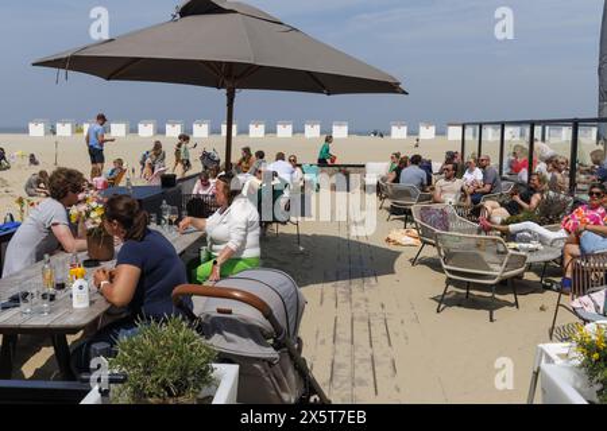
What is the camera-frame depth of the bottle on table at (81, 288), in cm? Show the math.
Opposite edges: (80, 267), (80, 309)
Real size across the line of sight ≈ 20.4 cm
Size in pixels = 309 - 267 = 42 px
Focal length ≈ 600 px
Distance from the camera = focal length * real size / size in pixels = 600 * 20.4 / 42 = 291.4 cm
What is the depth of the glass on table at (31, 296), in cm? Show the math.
Opposite edges: (29, 282), (29, 313)
Real size across the line of sight ≈ 15.3 cm
Size in pixels = 313 - 282 = 31 px
Distance from the camera = focal length * real size / size in pixels = 600 * 15.3 / 31 = 296.1 cm
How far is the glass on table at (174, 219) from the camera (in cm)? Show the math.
Opposite edges: (175, 206), (172, 231)
Real size across the line of sight ≈ 22.6 cm
Size in pixels = sqrt((175 - 172)^2 + (231 - 206)^2) = 25 px
Distance from the camera = focal length * real size / size in pixels = 600 * 22.6 / 25 = 542.4 cm
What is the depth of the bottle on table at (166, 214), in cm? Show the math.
Opposite edges: (165, 200), (166, 228)
Real size across the line of sight ≈ 24.7 cm
Size in pixels = sqrt((166 - 165)^2 + (228 - 200)^2) = 28 px
Distance from the camera = focal length * real size / size in pixels = 600 * 24.7 / 28 = 529.3 cm
